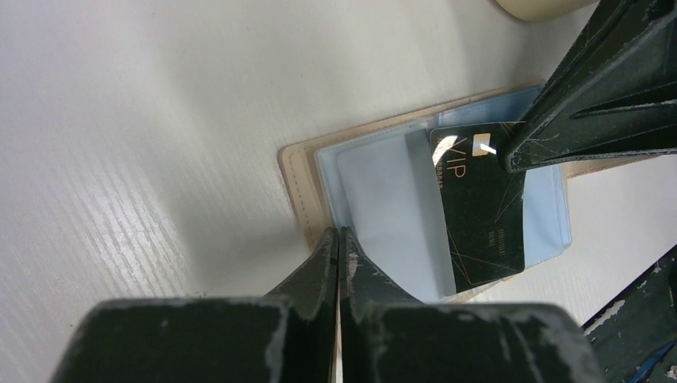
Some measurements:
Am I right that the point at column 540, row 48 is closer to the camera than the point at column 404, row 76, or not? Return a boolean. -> false
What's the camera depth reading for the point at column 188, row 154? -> around 0.131 meters
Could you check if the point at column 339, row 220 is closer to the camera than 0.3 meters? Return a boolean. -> true
